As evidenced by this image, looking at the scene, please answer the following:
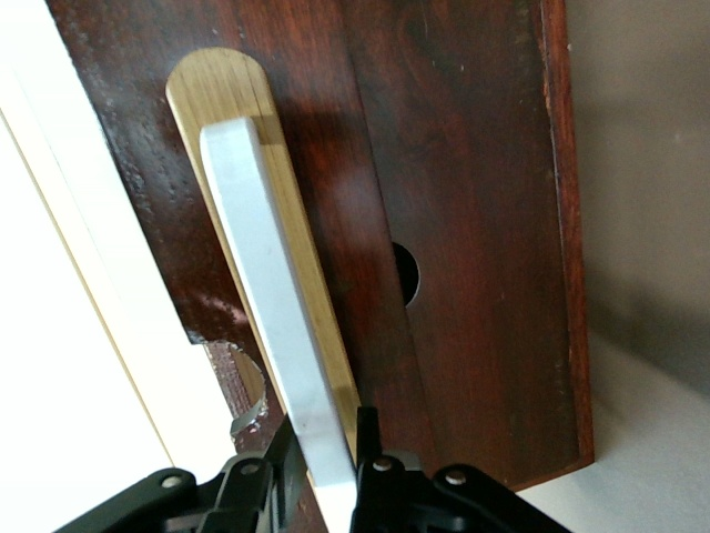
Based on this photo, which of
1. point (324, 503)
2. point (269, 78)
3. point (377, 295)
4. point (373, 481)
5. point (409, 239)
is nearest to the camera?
point (373, 481)

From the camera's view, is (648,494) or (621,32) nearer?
(621,32)

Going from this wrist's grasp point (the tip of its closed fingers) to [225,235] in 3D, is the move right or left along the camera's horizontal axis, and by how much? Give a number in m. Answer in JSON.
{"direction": "left", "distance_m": 0.026}

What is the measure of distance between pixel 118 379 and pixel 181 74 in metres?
0.16

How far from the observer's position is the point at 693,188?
0.520ft

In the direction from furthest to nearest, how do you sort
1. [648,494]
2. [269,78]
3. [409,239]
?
[648,494] → [409,239] → [269,78]

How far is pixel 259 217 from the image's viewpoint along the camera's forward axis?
114 millimetres

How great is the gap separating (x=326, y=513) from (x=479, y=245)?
143 mm

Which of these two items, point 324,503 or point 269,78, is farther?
point 269,78

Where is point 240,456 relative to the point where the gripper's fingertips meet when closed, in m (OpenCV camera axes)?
(-0.021, 0.000, -0.042)

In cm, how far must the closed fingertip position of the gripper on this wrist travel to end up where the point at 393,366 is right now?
5.6

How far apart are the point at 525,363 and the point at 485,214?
0.09 meters

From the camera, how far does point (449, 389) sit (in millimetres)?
247

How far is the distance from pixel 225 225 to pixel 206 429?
15.8 cm

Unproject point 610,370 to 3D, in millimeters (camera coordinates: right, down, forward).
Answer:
(142, 55, 241)

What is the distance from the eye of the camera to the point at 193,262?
18.3 centimetres

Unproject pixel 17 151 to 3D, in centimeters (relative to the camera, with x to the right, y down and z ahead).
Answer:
(-14.4, -5.1, 18.0)

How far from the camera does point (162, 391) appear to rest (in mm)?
222

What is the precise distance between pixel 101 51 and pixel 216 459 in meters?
0.20

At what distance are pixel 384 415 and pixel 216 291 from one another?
10.4 cm

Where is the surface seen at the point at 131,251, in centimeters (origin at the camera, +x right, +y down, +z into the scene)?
(-10.5, -1.0, 19.7)

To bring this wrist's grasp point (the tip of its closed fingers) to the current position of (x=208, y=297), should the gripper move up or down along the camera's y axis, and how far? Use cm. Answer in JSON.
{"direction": "up", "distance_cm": 4.2}

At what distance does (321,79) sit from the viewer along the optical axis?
169 millimetres

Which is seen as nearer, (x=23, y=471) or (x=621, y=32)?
(x=621, y=32)

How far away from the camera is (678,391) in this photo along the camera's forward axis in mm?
195

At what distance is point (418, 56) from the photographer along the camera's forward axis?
190 millimetres

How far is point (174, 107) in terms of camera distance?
13.0 cm
